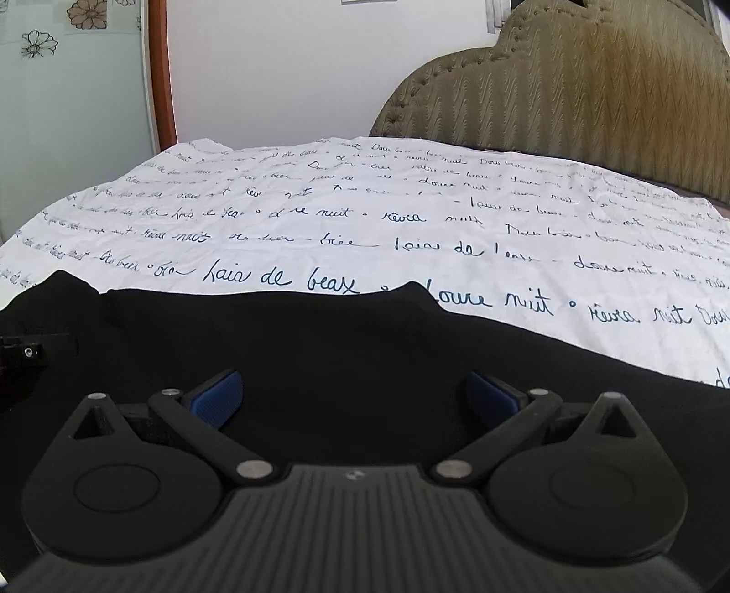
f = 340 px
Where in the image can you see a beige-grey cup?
Beige-grey cup not visible.
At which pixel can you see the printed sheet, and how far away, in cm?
(366, 214), 32.4 cm
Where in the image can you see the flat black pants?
(347, 333)
